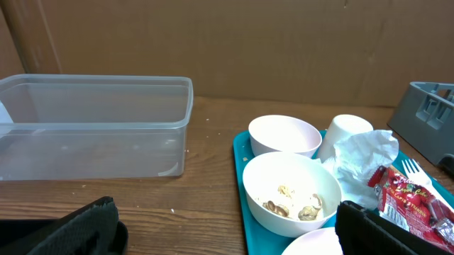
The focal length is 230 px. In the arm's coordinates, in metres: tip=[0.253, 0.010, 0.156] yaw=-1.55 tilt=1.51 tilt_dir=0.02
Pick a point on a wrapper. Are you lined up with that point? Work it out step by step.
Wrapper: at (408, 202)
Going straight down, the gripper lands: below the picture
Offset right in the picture: about 0.219 m
Offset up in the picture: about 0.121 m
Picture right, in the arm's axes = (cos(yaw), sin(yaw)) = (cos(-1.55), sin(-1.55)) = (0.021, -1.000)
Picture up, in the arm's axes = (-sin(yaw), cos(yaw)) = (1.000, 0.021)
Move = offset right * picture right + offset up * picture up = 0.219 * (0.021, -1.000) + 0.121 * (1.000, 0.021) = (0.126, -0.216) m
Target = tip + move = (0.253, 0.010) + (0.126, -0.216) = (0.379, -0.206) m
Length of the move = sqrt(0.126^2 + (-0.216)^2) = 0.250 m
Lined up (within 0.02 m)? 0.250 >= 0.02, so no
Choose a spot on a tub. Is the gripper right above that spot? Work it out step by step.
Tub: at (92, 127)
Going straight down, the gripper lands: below the picture
Offset right in the picture: about -0.158 m
Offset up in the picture: about 0.175 m
Picture right, in the arm's axes = (cos(yaw), sin(yaw)) = (cos(-1.55), sin(-1.55)) = (0.021, -1.000)
Picture up, in the arm's axes = (-sin(yaw), cos(yaw)) = (1.000, 0.021)
Move = offset right * picture right + offset up * picture up = -0.158 * (0.021, -1.000) + 0.175 * (1.000, 0.021) = (0.172, 0.162) m
Target = tip + move = (0.253, 0.010) + (0.172, 0.162) = (0.425, 0.172) m
Length of the move = sqrt(0.172^2 + 0.162^2) = 0.236 m
Lined up (within 0.02 m)? 0.236 >= 0.02, so no
